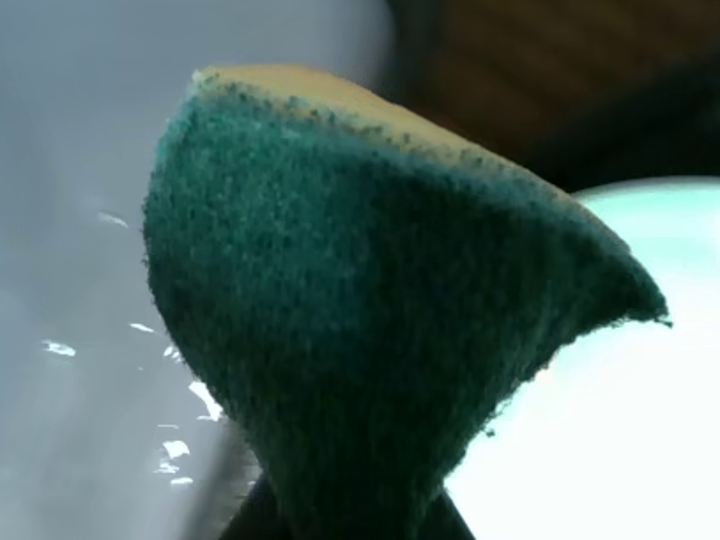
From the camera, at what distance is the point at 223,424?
0.178 m

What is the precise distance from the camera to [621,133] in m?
0.154

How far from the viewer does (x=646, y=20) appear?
0.511 ft

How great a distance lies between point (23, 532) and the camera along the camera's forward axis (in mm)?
186

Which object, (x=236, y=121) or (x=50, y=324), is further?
(x=50, y=324)

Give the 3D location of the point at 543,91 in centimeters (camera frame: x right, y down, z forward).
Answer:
(5.1, -5.0, 16.0)

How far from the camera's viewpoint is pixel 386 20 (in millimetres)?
156

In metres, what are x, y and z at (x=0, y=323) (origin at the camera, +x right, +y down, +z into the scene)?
(-0.111, 0.016, 0.174)

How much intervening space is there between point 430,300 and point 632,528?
151mm

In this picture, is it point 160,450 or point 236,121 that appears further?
point 160,450

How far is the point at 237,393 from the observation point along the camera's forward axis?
71 mm

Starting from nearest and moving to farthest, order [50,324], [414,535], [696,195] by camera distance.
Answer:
[414,535]
[696,195]
[50,324]

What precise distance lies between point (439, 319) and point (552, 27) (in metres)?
0.124

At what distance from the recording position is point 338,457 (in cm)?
6.7

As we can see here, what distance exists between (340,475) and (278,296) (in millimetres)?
22

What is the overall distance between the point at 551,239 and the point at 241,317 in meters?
0.038

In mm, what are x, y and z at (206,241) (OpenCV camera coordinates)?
(-19, -4, 71)

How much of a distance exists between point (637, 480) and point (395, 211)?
0.151 m

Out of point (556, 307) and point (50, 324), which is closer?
point (556, 307)

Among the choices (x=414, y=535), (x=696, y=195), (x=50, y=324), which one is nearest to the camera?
(x=414, y=535)

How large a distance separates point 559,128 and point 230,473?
14.3 cm

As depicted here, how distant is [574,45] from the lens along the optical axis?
0.516ft

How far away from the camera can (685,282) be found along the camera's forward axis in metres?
0.159
